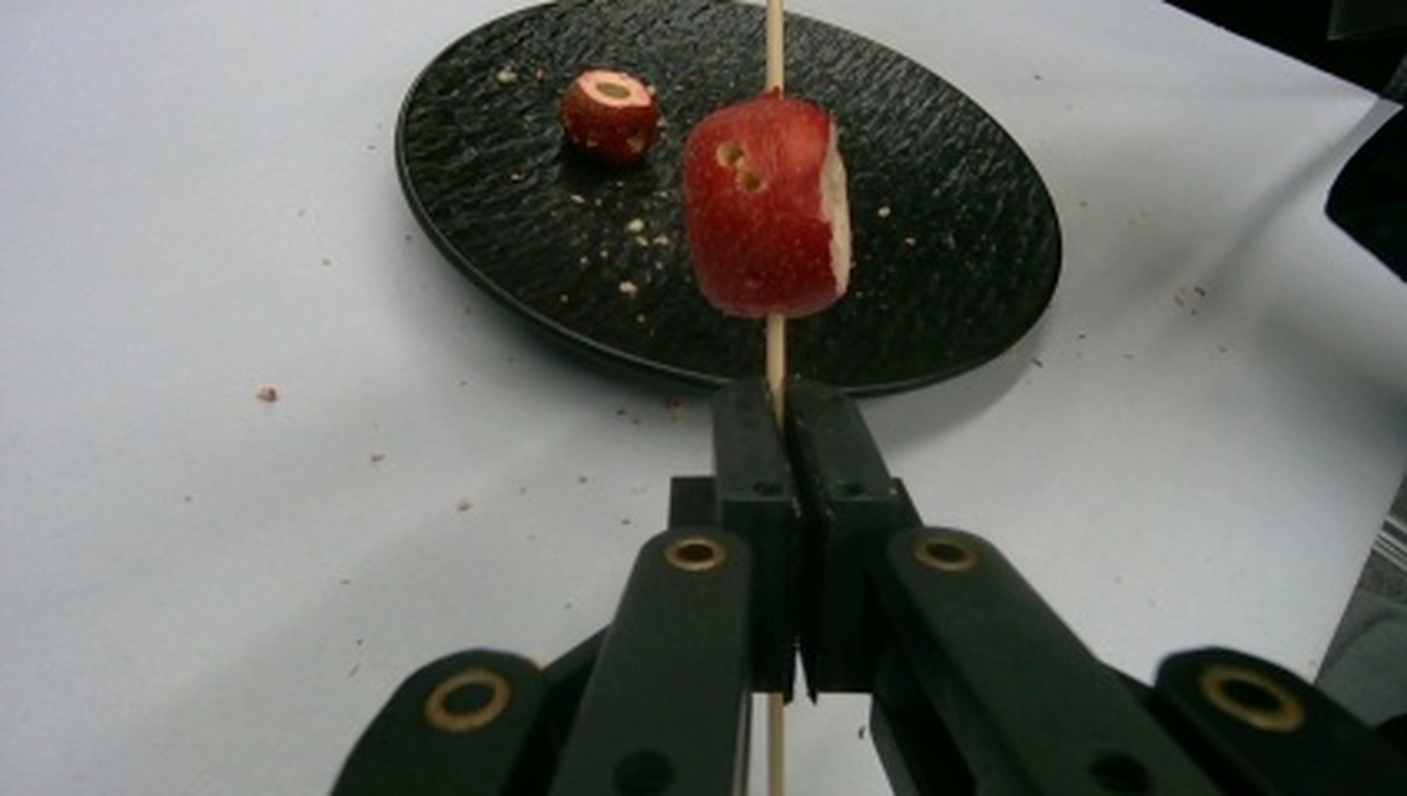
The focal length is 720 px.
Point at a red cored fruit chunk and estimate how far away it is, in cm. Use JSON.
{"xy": [764, 170], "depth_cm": 7.9}
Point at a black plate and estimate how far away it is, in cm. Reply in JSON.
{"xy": [529, 213], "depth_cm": 20.5}
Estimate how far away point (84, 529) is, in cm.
14.4
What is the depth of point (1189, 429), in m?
0.213
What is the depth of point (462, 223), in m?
0.187
